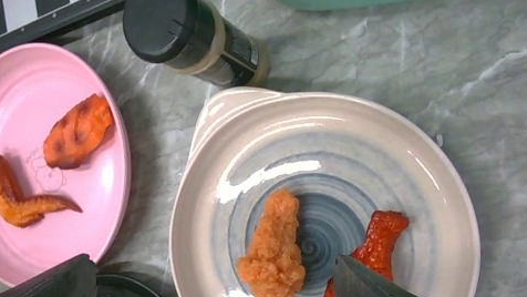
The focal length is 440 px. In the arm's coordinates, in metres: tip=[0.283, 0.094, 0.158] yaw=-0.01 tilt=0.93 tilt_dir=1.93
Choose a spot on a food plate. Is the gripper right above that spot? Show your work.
Food plate: pixel (349, 156)
Going straight down, the gripper lands at: (320, 233)
Offset right in the image ≈ 0.018 m
Offset up in the image ≈ 0.046 m
Image right, in the arm's axes = (cos(yaw), sin(yaw)) = (cos(-0.01), sin(-0.01)) = (1.000, -0.010)
Image up, in the arm's axes = (-sin(yaw), cos(yaw)) = (0.010, 1.000)
Move = offset right * image right + offset up * image up = 0.018 * (1.000, -0.010) + 0.046 * (0.010, 1.000) = (0.018, 0.046) m
New position = tip + move = (0.283, 0.094) + (0.018, 0.046) = (0.301, 0.140) m
Length of the move = sqrt(0.018^2 + 0.046^2) = 0.049 m
Lined up (within 0.02 m)? 0.049 >= 0.02, so no
